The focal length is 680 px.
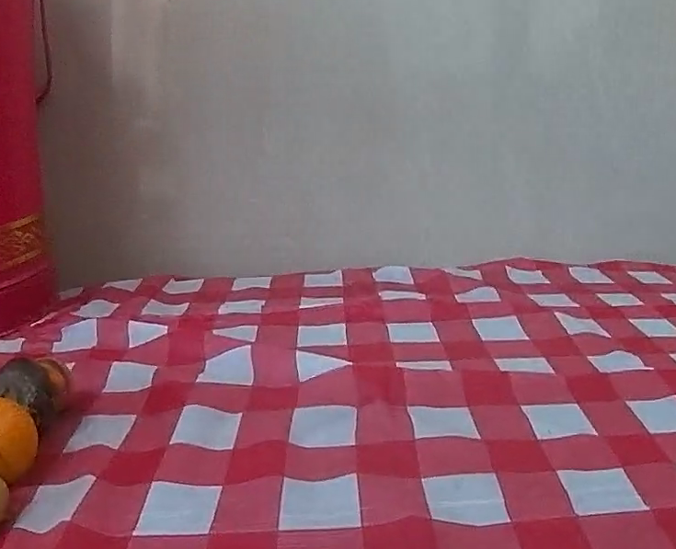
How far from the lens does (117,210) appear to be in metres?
0.56

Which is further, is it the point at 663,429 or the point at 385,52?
the point at 385,52

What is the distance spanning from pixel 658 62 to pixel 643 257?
17.9 centimetres

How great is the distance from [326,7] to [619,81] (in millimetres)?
250

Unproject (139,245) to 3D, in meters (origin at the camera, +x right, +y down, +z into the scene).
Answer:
(-0.169, -0.029, 0.571)

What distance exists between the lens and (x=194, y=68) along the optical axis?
0.54m

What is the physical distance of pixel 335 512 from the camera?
23.8cm

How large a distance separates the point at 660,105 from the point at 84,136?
0.49m

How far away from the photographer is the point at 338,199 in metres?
0.57

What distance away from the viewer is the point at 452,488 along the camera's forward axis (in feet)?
0.82

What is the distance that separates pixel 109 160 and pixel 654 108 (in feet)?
1.52

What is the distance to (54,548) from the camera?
0.22m

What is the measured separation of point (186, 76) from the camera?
1.773ft

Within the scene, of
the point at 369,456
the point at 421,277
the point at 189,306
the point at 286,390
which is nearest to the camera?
the point at 369,456

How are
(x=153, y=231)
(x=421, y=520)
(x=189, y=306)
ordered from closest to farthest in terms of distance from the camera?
1. (x=421, y=520)
2. (x=189, y=306)
3. (x=153, y=231)

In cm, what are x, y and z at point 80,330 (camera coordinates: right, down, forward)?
(-17.2, 3.1, 43.5)

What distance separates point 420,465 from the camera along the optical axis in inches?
10.48

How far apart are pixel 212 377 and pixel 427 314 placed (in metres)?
0.15

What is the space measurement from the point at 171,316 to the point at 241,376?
4.73 inches

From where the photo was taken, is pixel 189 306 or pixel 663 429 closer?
pixel 663 429

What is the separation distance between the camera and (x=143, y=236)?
0.57 meters

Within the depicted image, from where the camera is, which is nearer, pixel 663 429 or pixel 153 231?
pixel 663 429

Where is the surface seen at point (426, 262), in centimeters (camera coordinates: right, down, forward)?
(7.4, -1.1, 57.9)
